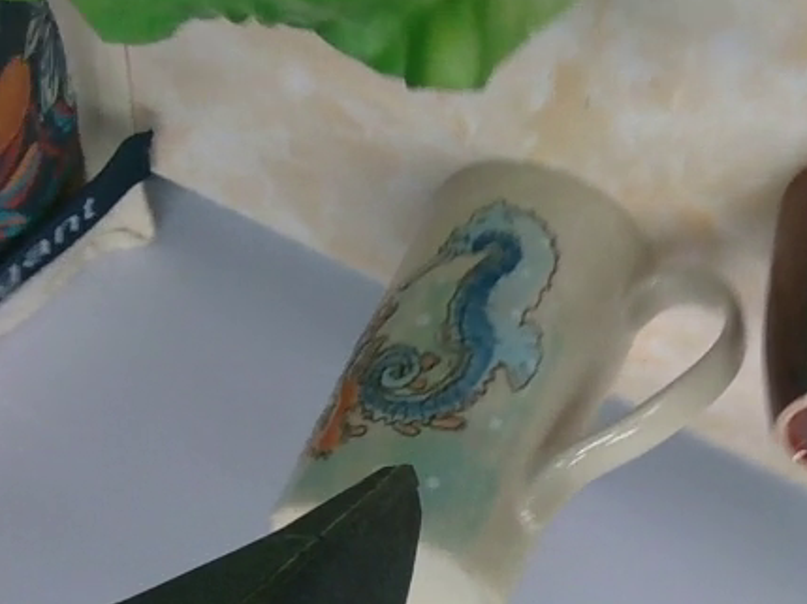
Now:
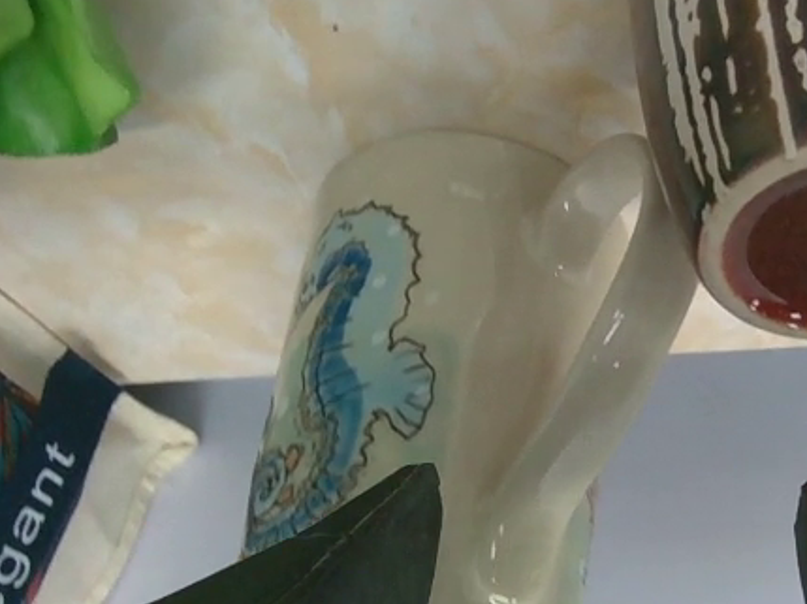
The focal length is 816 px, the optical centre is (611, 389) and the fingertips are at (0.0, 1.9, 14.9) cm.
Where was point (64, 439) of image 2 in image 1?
[99, 198]
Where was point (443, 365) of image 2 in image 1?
[550, 353]
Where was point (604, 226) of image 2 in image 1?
[662, 312]
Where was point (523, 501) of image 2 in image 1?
[562, 464]
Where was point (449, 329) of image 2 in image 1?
[560, 332]
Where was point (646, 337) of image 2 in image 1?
[678, 405]
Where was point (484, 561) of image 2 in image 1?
[529, 491]
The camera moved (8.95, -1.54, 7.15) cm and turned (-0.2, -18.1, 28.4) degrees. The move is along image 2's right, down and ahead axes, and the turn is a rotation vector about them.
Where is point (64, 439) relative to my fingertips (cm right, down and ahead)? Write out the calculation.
Match in image 1: (99, 198)
Lens distortion: small
Corrected for the turn = (99, 198) rotated by (0.2, 18.1, -28.4) degrees = (375, 394)
Disparity in x = 375 - 64 = 311 px
Pixels from centre = 375 - 611 = -236 px
Depth = (focal length · move right - pixels from centre · move ahead) / disparity = (816 · 8.95 - (-236) · 7.15) / 311 = (7303.2 - (-1687.4)) / 311 = 8990.6 / 311 = 28.9 cm
Right of the camera ≈ -19.6 cm
Down from the camera ≈ 1.8 cm
Offset = (right, down, depth) - fingertips = (-19.6, 1.8, 28.9) - (0.0, 1.9, 14.9) = (-19.6, -0.1, 14.0) cm
Between the fingers? no
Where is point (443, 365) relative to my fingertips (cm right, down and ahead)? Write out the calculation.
Match in image 1: (550, 353)
Lens distortion: small
Corrected for the turn = (550, 353) rotated by (0.2, 18.1, -28.4) degrees = (790, 319)
Disparity in x = 790 - 443 = 347 px
Pixels from centre = 790 - 611 = 179 px
Depth = (focal length · move right - pixels from centre · move ahead) / disparity = (816 · 8.95 - 179 · 7.15) / 347 = (7303.2 - 1279.85) / 347 = 6023.35 / 347 = 17.4 cm
Right of the camera = (x - centre x) · depth / focal length = (443 - 611) · 17.4 / 816 = -3.6 cm
Down from the camera = (y - centre y) · depth / focal length = (365 - 389) · 17.4 / 816 = -0.5 cm
Offset = (right, down, depth) - fingertips = (-3.6, -0.5, 17.4) - (0.0, 1.9, 14.9) = (-3.6, -2.4, 2.5) cm
Between the fingers? no
